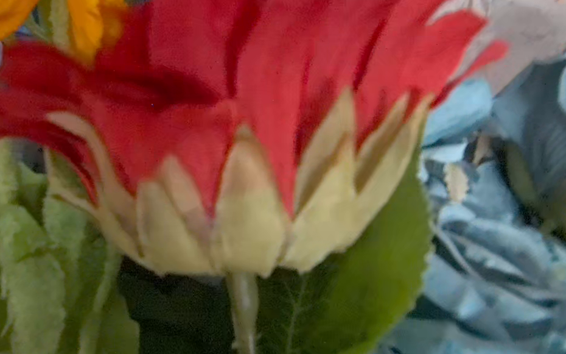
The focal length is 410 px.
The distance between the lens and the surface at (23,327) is seven centimetres.
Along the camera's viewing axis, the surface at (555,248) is fourteen centimetres out.
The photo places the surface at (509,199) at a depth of sixteen centimetres.
